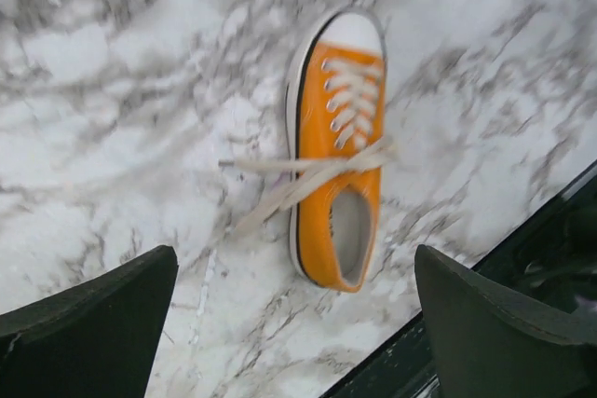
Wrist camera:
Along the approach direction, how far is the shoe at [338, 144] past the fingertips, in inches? 6.7 inches.
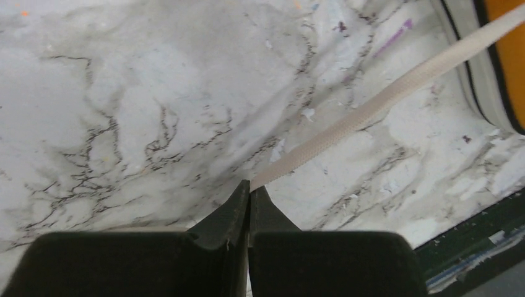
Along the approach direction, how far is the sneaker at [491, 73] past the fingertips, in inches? 1.6 inches.
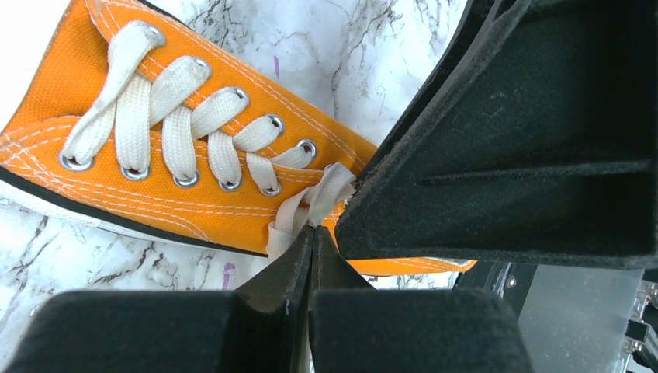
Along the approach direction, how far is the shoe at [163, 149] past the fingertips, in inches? 0.2 inches.
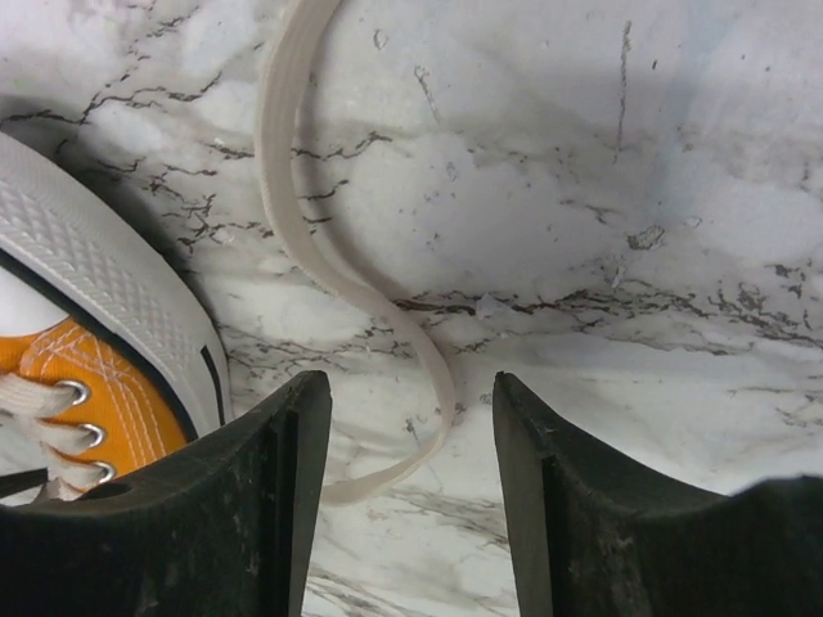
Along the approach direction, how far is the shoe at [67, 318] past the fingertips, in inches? 0.4 inches.
